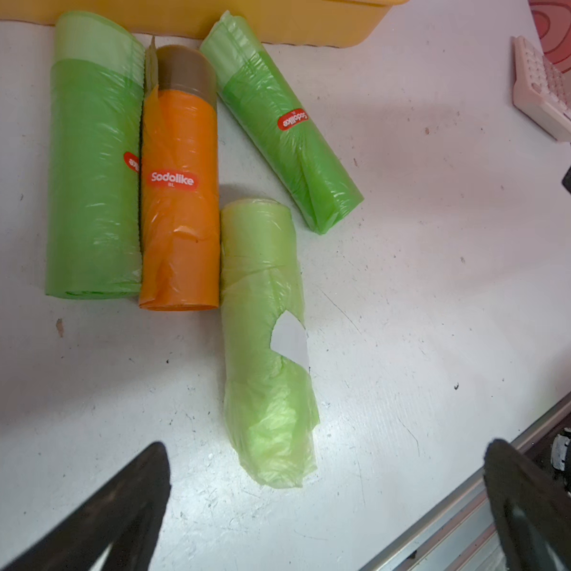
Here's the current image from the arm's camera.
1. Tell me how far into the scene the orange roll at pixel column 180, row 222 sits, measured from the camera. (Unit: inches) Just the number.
7.0
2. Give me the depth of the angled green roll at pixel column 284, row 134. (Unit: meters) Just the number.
0.222
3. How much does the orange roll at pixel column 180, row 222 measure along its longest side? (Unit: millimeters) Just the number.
148
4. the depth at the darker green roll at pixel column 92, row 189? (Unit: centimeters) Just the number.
16.3
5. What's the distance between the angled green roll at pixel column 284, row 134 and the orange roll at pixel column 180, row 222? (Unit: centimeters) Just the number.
9.5
